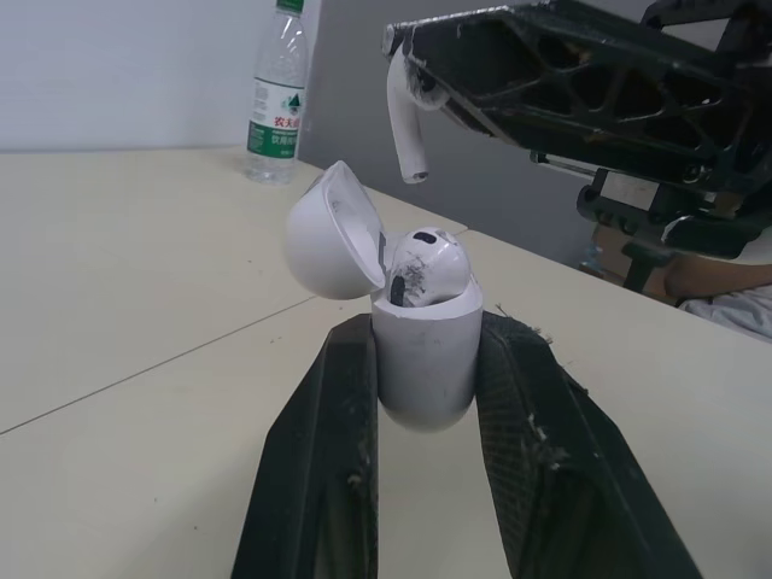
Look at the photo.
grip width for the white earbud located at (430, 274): 0.5 inches.
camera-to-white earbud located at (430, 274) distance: 3.1 inches.
